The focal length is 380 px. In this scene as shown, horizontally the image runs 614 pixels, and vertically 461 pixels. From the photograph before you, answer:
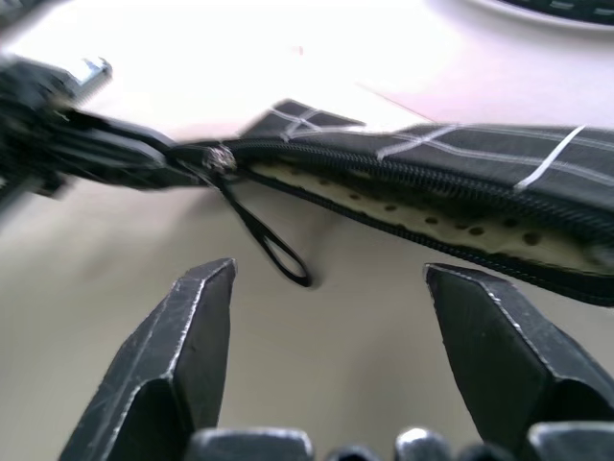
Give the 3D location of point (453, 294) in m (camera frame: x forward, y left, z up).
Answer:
(0.087, -0.035, -0.015)

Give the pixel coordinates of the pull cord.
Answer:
(270,246)

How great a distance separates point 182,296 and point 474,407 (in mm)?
62

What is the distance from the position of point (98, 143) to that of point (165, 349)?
150mm

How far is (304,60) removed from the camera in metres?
0.262

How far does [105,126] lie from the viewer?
0.593 feet

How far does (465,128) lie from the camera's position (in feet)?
0.432

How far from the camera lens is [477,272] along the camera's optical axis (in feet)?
0.276

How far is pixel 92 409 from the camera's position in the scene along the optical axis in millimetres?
56

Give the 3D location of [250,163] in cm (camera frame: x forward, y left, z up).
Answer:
(16.1, 2.2, 2.8)

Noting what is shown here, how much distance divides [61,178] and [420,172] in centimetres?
17.1

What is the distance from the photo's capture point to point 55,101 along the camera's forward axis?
0.550 ft

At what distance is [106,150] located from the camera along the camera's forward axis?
0.178 m

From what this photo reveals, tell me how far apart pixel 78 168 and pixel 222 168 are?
0.077 metres

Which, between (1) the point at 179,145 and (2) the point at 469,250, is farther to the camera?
(1) the point at 179,145

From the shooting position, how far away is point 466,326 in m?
0.080

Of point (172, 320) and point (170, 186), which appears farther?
point (170, 186)

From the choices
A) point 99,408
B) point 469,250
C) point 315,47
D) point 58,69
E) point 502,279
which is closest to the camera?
point 99,408
